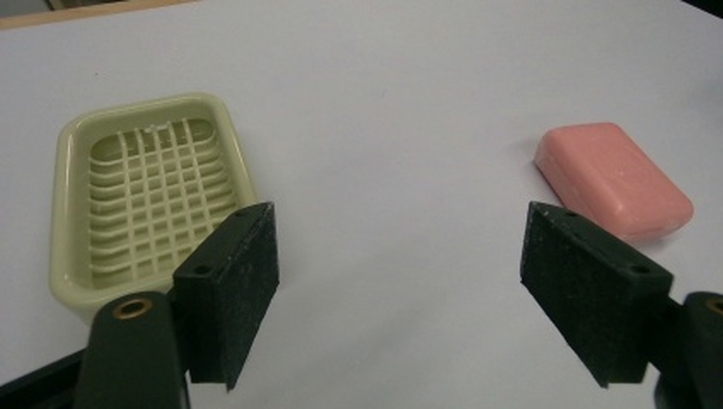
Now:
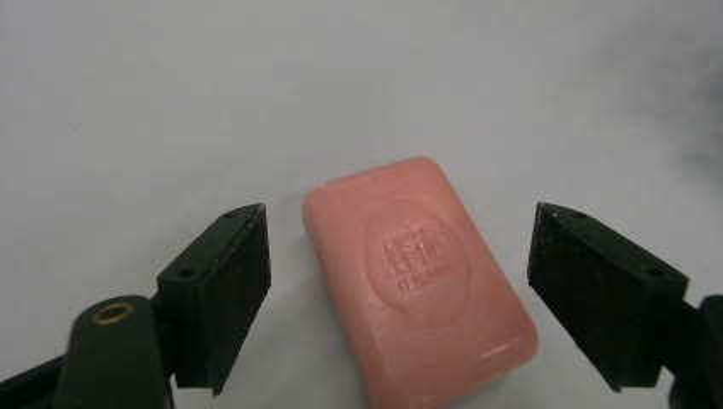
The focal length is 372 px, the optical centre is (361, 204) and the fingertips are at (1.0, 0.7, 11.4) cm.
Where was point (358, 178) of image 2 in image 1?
[577, 126]
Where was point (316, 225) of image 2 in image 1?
[557, 145]
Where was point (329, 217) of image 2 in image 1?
[566, 140]
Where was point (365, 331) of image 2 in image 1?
[598, 191]
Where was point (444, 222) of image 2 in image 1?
[630, 151]
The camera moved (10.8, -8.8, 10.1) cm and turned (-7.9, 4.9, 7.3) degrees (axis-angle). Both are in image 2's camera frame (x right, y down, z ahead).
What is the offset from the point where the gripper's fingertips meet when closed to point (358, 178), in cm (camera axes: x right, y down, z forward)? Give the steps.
Match in image 1: (577, 126)
Lens distortion: small
With the camera's turn undone = (577, 126) rotated by (7.9, -4.9, -7.3) degrees = (530, 50)
Shift in x = 530 - 358 = 172 px
Pixels from centre = 530 - 361 = 169 px
Depth = (focal length · move right - pixels from centre · move ahead) / shift = (372 · 10.8 - 169 · 10.1) / 172 = (4017.6 - 1706.9) / 172 = 2310.7 / 172 = 13.4 cm
Right of the camera = (x - centre x) · depth / focal length = (358 - 361) · 13.4 / 372 = -0.1 cm
Down from the camera = (y - centre y) · depth / focal length = (178 - 204) · 13.4 / 372 = -0.9 cm
Offset = (right, down, depth) - fingertips = (-0.1, -0.9, 13.4) - (1.0, 0.7, 11.4) = (-1.1, -1.6, 2.0) cm
If I closed now, would that point be between the fingertips? no
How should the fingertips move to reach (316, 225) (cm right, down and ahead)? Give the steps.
Match in image 1: (557, 145)
Lens distortion: small
With the camera's turn undone = (557, 145) rotated by (7.9, -4.9, -7.3) degrees = (512, 72)
Shift in x = 512 - 316 = 196 px
Pixels from centre = 512 - 361 = 151 px
Depth = (focal length · move right - pixels from centre · move ahead) / shift = (372 · 10.8 - 151 · 10.1) / 196 = (4017.6 - 1525.1) / 196 = 2492.5 / 196 = 12.7 cm
Right of the camera = (x - centre x) · depth / focal length = (316 - 361) · 12.7 / 372 = -1.5 cm
Down from the camera = (y - centre y) · depth / focal length = (225 - 204) · 12.7 / 372 = 0.7 cm
Offset = (right, down, depth) - fingertips = (-1.5, 0.7, 12.7) - (1.0, 0.7, 11.4) = (-2.5, 0.0, 1.3) cm
If I closed now, would that point be between the fingertips? maybe
